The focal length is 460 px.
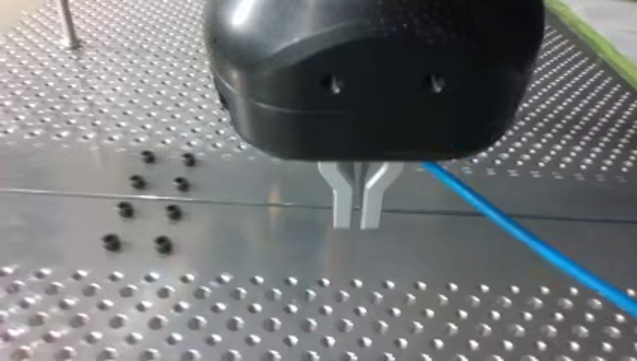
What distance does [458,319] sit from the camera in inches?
10.49

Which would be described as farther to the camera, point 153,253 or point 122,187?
point 122,187

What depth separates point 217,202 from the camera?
0.321 m

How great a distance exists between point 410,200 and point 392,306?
101 millimetres

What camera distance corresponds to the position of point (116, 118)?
0.390 m

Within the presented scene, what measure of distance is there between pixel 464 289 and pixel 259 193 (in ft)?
0.510

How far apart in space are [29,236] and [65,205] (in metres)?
0.031

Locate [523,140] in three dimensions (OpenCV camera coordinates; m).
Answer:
(0.188, -0.051, 0.432)

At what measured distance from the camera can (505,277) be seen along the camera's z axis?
295 millimetres

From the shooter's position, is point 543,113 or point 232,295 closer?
point 232,295

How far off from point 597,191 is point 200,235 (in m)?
0.319

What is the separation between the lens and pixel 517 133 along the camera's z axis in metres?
0.442

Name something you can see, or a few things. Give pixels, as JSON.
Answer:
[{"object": "cable", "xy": [525, 238]}]

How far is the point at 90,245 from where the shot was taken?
0.278 metres

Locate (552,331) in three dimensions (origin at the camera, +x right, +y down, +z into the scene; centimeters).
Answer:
(13.4, 8.0, 26.9)

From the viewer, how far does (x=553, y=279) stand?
0.981 ft

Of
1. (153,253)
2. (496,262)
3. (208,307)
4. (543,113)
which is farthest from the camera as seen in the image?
(543,113)

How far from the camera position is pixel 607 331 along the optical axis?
0.273 meters
